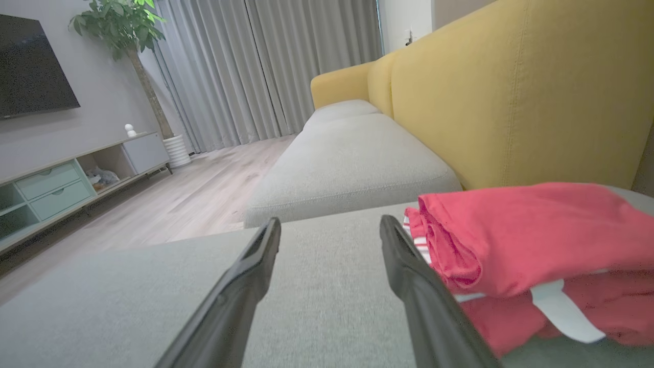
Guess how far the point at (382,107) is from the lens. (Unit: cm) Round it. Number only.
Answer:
168
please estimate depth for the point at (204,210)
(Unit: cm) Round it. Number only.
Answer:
163
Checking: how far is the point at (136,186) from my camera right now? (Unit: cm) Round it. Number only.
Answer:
267
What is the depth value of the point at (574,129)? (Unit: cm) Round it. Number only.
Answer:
44
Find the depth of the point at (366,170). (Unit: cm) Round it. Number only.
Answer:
64
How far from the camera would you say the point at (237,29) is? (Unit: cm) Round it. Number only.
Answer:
315
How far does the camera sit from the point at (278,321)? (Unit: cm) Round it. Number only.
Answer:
23
